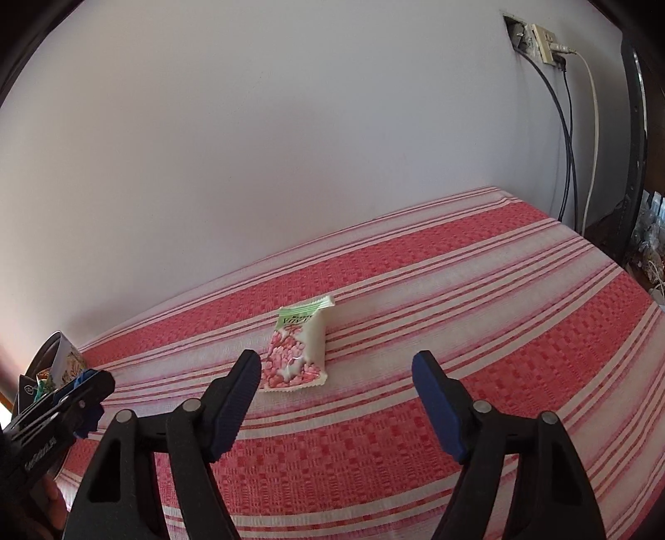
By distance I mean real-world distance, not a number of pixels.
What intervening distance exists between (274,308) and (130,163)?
0.236m

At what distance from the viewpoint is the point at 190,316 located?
26.1 centimetres

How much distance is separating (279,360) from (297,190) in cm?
18.9

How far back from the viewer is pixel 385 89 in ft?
0.746

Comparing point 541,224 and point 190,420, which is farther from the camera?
point 541,224

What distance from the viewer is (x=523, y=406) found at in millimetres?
110

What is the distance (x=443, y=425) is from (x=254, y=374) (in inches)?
2.97

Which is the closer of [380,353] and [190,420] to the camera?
[190,420]

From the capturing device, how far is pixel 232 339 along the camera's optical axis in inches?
8.54

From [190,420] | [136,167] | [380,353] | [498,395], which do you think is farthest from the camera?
[136,167]

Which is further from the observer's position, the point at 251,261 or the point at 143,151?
the point at 251,261

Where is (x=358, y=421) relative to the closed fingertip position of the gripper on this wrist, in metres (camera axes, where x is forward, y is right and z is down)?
(0.008, 0.013, 0.048)

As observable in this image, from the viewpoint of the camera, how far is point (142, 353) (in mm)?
231

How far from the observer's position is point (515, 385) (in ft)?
0.401

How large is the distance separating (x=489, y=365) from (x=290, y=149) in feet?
0.879

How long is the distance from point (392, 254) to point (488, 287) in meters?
0.102

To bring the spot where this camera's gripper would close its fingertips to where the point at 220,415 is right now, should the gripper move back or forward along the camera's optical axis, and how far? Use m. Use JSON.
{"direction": "back", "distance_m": 0.062}

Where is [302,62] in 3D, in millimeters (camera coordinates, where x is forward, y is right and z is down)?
(192, -34, -224)

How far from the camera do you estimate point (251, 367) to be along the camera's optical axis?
9.7 centimetres

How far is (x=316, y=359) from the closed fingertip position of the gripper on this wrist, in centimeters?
4.0

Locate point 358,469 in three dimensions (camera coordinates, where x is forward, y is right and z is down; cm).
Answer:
(11.4, 1.3, 10.4)

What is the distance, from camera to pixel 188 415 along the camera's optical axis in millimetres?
62

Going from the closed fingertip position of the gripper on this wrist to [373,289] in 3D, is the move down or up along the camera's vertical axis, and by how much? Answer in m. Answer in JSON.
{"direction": "up", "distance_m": 0.029}

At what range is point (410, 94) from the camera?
0.235 metres

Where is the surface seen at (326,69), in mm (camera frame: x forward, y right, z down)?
(203, -9, -221)

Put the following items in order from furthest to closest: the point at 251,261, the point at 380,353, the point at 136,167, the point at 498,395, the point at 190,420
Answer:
the point at 251,261
the point at 136,167
the point at 380,353
the point at 498,395
the point at 190,420

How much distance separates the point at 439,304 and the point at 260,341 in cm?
14.9
